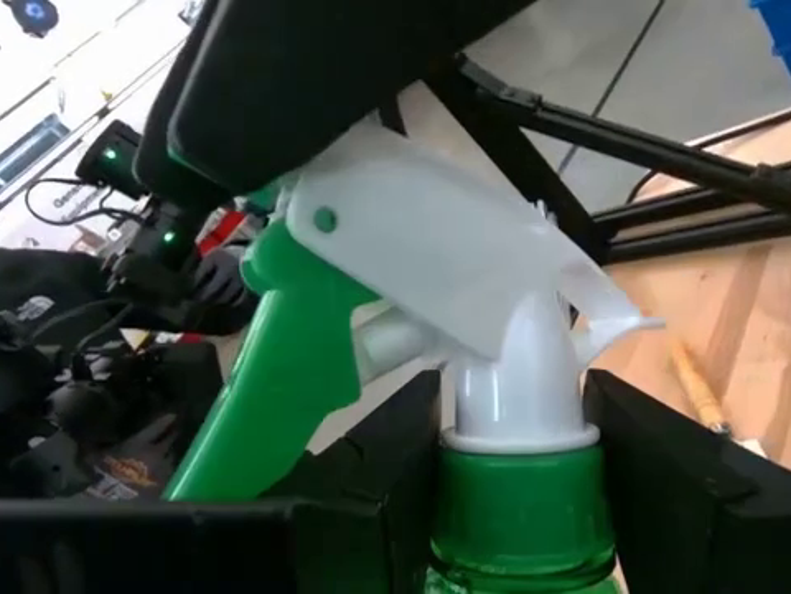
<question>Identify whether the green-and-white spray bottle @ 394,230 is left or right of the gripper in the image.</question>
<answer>left</answer>
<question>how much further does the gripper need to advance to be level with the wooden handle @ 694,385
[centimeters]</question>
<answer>25.2 centimeters</answer>
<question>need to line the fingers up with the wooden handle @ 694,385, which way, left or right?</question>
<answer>right</answer>
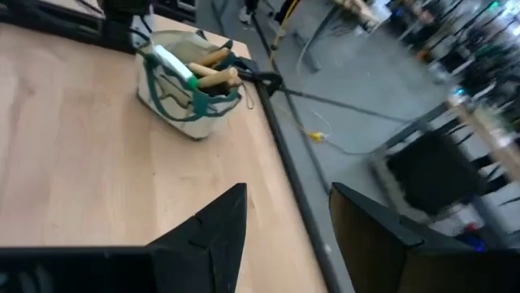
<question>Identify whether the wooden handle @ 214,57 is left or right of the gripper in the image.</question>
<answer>left</answer>
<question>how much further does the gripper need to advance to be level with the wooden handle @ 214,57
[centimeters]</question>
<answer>41.6 centimeters</answer>
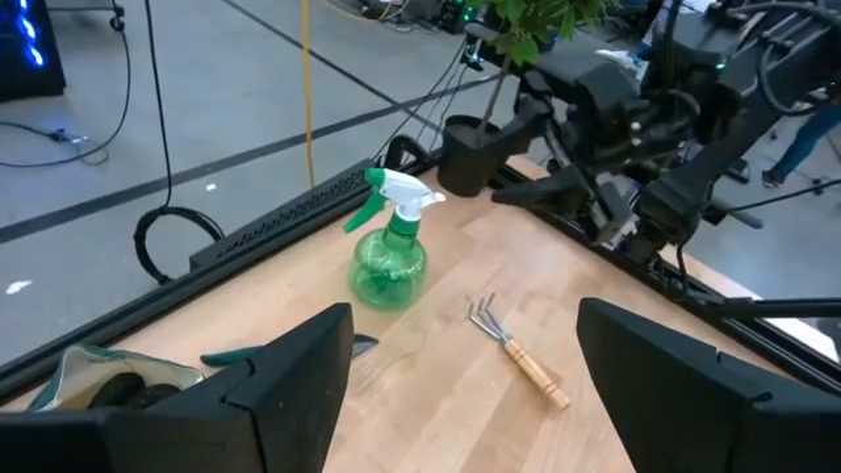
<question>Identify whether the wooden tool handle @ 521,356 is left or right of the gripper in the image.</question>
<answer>right</answer>
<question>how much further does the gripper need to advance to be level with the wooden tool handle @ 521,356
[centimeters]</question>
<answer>31.8 centimeters</answer>
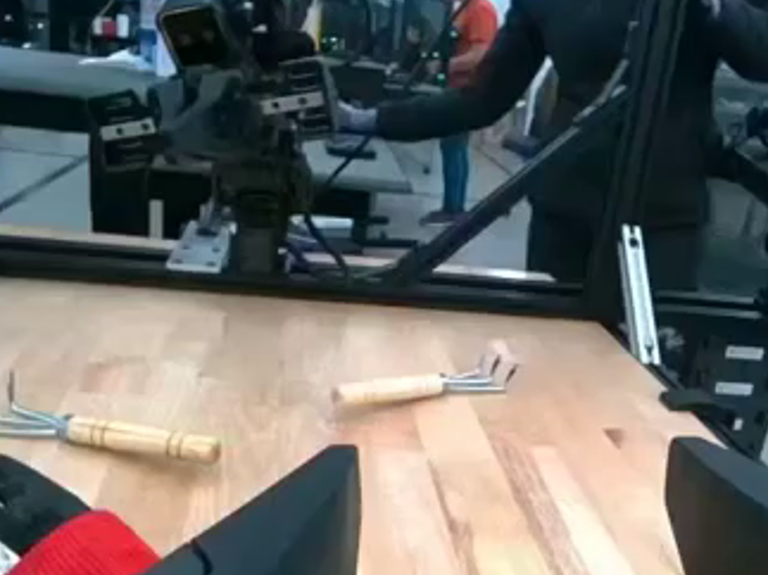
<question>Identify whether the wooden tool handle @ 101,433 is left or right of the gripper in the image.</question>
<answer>left</answer>
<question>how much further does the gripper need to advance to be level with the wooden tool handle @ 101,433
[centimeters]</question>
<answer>30.8 centimeters</answer>
